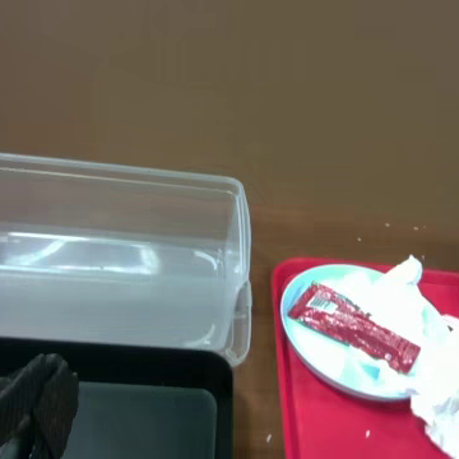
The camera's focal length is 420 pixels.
Relative to the red wrapper, the gripper is on the left.
On the horizontal axis of the image, the gripper is positioned relative to the light blue plate at column 321, row 352 on the left.
